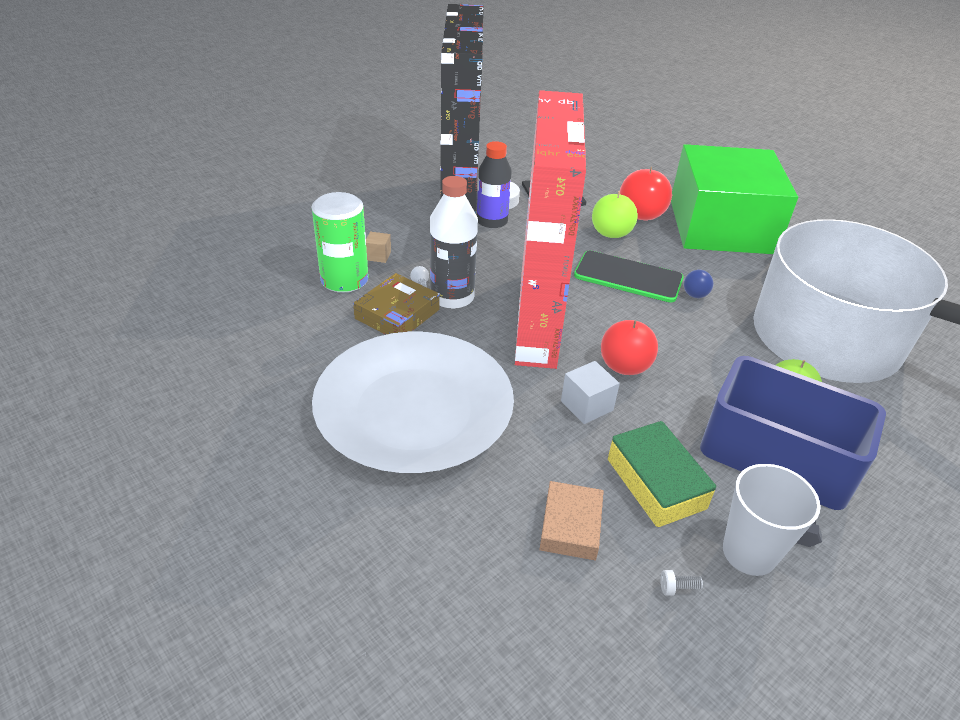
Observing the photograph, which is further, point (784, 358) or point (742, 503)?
point (784, 358)

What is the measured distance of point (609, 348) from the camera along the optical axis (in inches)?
35.09

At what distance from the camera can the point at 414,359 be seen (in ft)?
3.00

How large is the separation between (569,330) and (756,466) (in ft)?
1.13

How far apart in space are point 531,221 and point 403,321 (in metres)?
0.23

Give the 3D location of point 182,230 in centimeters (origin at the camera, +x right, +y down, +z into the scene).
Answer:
(-44.8, -19.5, 112.2)

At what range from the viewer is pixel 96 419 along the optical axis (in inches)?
32.68

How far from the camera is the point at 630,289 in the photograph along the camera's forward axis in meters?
1.04

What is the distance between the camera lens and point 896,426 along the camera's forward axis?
87.3cm

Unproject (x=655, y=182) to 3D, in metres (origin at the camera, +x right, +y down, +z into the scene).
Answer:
(0.270, -0.273, 1.147)

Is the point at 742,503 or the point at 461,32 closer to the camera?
the point at 742,503

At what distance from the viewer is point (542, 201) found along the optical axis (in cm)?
77.2

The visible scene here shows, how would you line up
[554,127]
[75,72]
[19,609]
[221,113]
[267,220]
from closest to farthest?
[19,609], [554,127], [267,220], [221,113], [75,72]

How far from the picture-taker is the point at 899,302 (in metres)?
0.99

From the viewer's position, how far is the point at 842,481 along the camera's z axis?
75.1 centimetres

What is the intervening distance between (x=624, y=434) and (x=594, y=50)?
1283 mm

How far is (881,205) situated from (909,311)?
0.50 m
